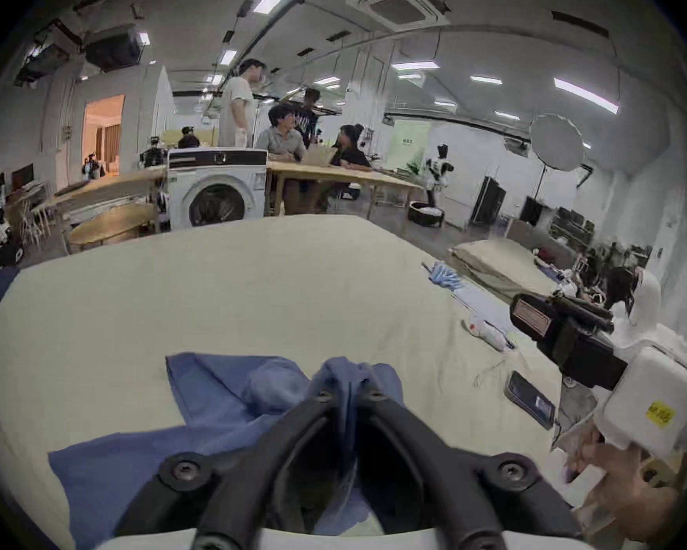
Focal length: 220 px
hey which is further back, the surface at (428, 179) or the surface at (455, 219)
the surface at (455, 219)
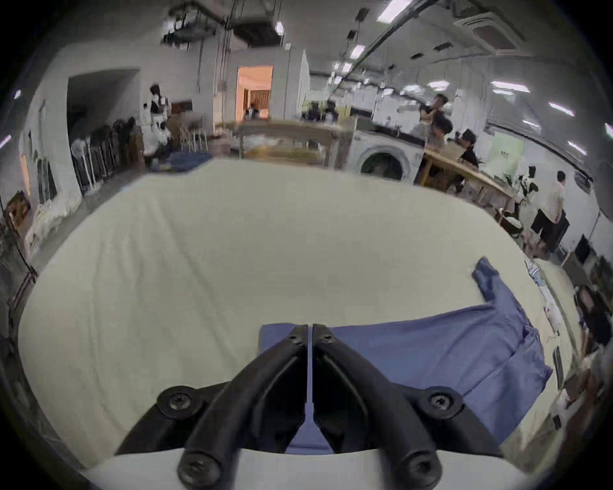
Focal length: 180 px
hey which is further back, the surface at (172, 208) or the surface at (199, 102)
the surface at (199, 102)
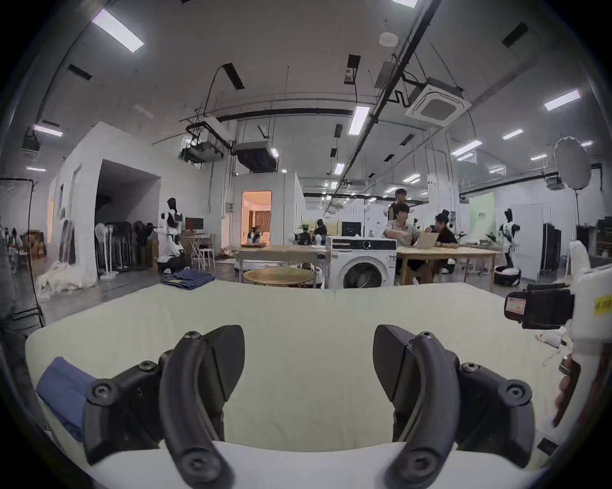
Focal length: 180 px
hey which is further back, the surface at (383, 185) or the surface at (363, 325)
the surface at (383, 185)
